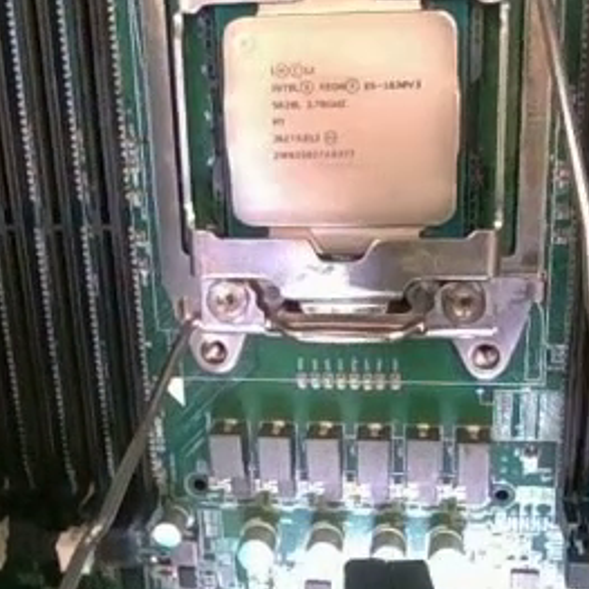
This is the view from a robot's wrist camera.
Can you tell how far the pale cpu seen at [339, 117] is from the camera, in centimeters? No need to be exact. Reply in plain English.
Looking through the camera, the pale cpu seen at [339, 117] is about 16 cm away.
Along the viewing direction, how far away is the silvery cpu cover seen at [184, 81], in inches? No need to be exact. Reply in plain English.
The silvery cpu cover seen at [184, 81] has a depth from the camera of 6 in.
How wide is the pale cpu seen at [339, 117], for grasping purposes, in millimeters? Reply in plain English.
Side to side, the width of the pale cpu seen at [339, 117] is about 43 mm.
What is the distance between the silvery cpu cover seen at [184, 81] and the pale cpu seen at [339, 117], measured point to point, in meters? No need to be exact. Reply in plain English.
The distance separating the silvery cpu cover seen at [184, 81] and the pale cpu seen at [339, 117] is roughly 0.03 m.
